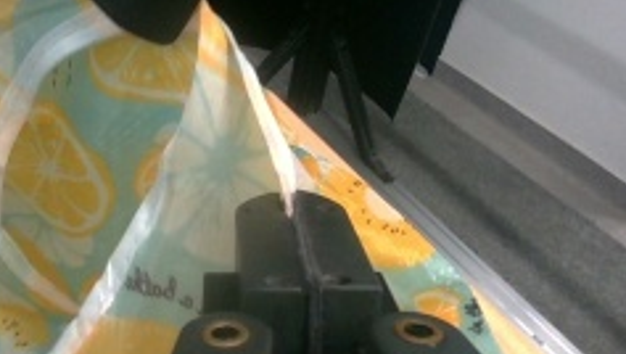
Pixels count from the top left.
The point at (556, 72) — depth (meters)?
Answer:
1.72 m
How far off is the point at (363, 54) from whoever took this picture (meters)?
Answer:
1.61 m
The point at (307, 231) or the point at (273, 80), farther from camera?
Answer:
The point at (273, 80)
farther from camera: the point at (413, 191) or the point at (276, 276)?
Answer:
The point at (413, 191)
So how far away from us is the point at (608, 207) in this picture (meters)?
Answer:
1.67 m
